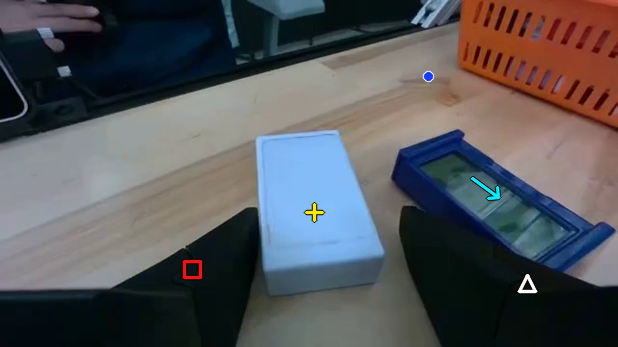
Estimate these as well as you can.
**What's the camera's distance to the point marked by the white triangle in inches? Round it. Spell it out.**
two inches

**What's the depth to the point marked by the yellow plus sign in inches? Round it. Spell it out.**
four inches

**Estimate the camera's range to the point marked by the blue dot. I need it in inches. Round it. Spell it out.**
eight inches

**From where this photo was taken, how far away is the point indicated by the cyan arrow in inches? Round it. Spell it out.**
four inches

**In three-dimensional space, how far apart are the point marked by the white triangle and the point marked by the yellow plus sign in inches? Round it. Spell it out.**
two inches

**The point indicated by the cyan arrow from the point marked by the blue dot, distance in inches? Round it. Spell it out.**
five inches

